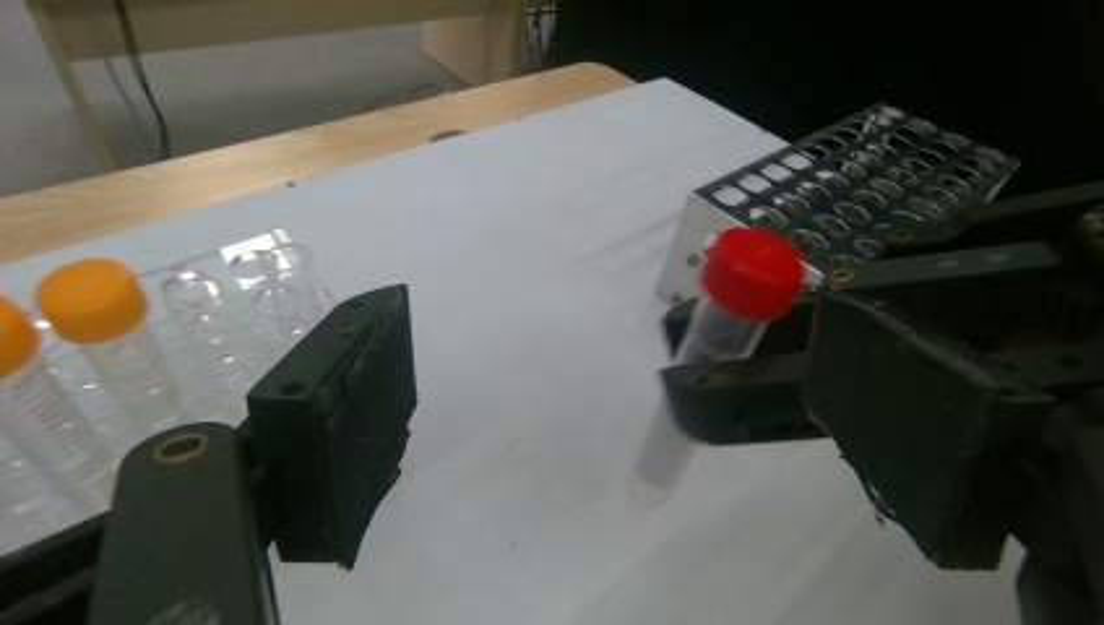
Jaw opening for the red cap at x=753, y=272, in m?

0.020 m

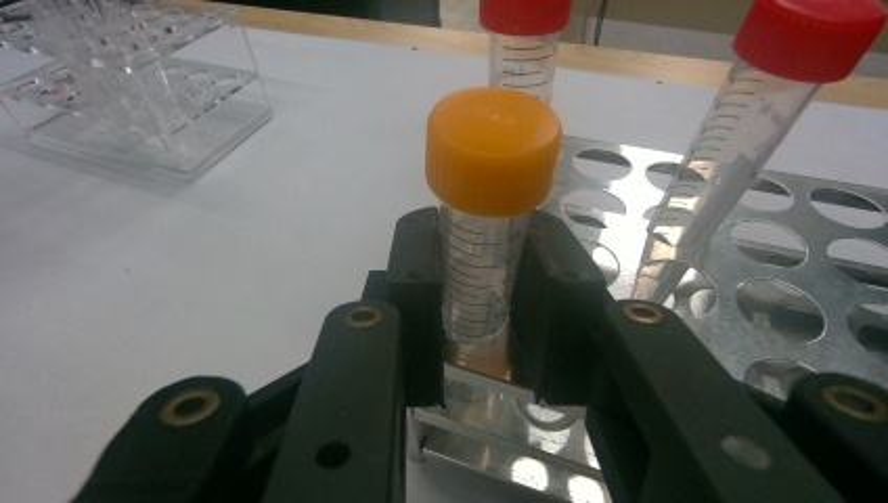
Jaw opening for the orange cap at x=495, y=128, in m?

0.019 m

